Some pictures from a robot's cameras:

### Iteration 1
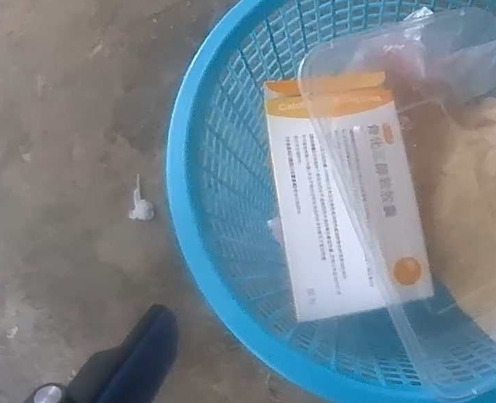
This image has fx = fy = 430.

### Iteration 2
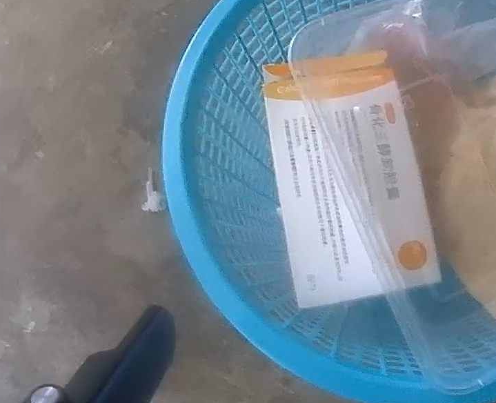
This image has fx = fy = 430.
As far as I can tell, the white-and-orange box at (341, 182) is 7.9 inches from the camera.
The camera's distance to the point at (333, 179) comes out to 7.9 inches.
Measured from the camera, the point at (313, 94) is 8.3 inches away.
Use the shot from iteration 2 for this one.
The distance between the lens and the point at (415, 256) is 7.5 inches.
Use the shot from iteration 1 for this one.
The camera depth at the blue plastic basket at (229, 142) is 8.9 inches.
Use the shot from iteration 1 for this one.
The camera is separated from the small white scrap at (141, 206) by 16.9 inches.
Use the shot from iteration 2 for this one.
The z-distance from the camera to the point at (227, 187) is 8.4 inches.
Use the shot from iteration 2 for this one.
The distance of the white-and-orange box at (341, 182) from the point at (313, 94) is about 1.9 inches.
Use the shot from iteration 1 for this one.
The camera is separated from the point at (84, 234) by 17.1 inches.
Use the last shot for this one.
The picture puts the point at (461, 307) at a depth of 7.3 inches.
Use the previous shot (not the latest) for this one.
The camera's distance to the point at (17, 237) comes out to 17.7 inches.
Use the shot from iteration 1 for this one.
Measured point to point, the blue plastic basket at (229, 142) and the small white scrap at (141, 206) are 9.0 inches apart.
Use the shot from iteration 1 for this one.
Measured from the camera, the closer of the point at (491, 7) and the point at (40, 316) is the point at (491, 7).
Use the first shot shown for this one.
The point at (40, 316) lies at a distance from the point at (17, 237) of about 3.7 inches.
